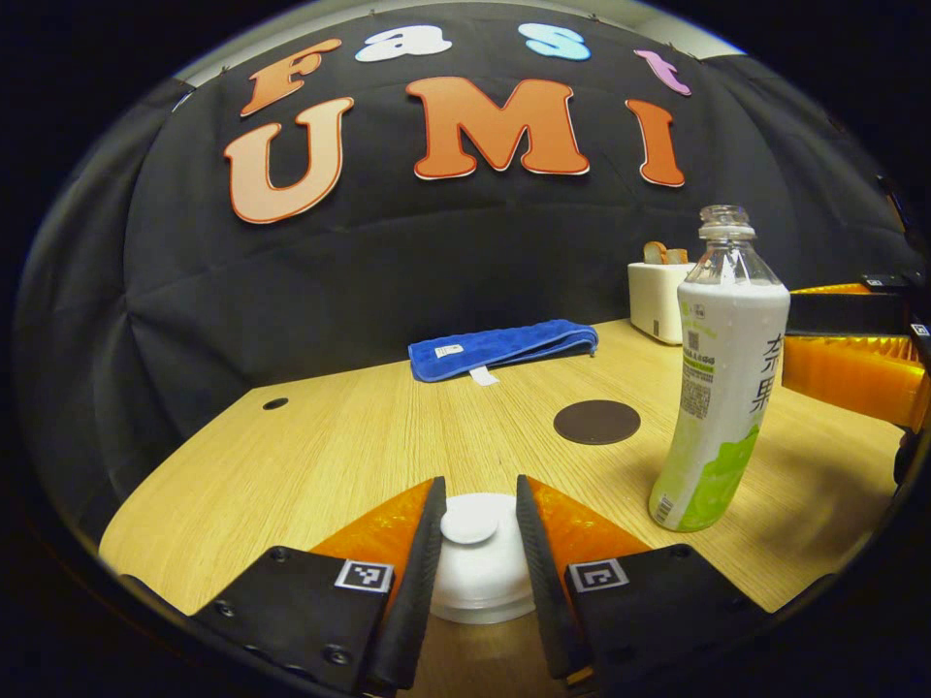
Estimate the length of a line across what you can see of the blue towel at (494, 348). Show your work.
True size ≈ 36.0 cm
Edges: (411, 364), (595, 331)
Apparent size = √((595 - 411)² + (364 - 331)²) = 187 px
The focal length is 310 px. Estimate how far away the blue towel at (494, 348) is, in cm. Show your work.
Distance from the camera = focal length × true size / apparent size = 310 × 36.0 / 187 = 59.7 cm
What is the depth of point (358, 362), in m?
0.663
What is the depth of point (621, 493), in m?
0.212
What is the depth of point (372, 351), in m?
0.661
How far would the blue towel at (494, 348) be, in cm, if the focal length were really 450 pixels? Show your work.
Distance from the camera = focal length × true size / apparent size = 450 × 36.0 / 187 = 86.6 cm
